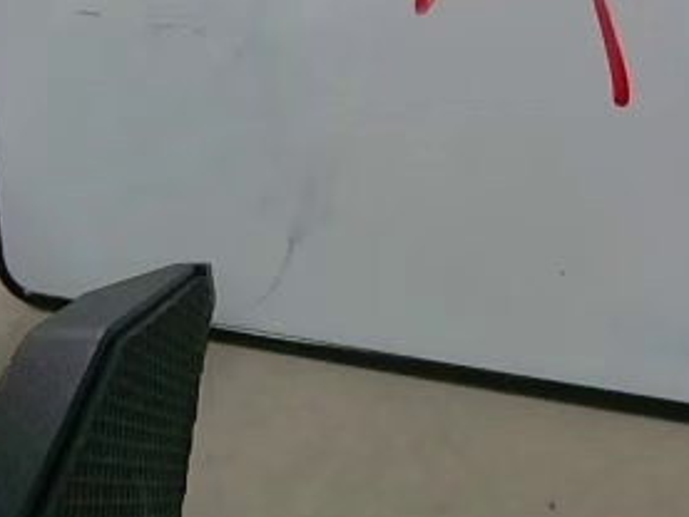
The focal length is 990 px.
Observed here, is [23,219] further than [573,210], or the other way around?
[23,219]

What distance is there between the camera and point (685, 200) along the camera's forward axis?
19.6cm

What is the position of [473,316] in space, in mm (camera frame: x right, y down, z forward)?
(30, 13, 224)

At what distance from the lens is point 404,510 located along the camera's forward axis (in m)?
0.20

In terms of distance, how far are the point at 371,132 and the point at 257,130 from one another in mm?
29

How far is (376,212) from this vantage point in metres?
0.23

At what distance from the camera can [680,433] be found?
8.27 inches

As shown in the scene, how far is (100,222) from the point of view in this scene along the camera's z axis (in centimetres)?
26.1

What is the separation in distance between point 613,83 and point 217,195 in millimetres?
100

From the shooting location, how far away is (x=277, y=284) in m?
0.24

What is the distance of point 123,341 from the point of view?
0.252ft

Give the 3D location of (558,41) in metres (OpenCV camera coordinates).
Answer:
(0.043, -0.044, 0.195)

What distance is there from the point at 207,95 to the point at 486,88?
0.07 meters

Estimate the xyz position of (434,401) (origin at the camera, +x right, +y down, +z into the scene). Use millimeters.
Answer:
(20, 32, 225)

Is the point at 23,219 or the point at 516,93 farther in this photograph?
the point at 23,219

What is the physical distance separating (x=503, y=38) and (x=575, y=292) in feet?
0.19

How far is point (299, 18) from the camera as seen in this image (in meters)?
0.21

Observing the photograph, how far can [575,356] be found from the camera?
218 mm

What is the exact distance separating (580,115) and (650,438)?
7.1cm

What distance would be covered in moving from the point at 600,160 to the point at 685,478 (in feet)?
0.22
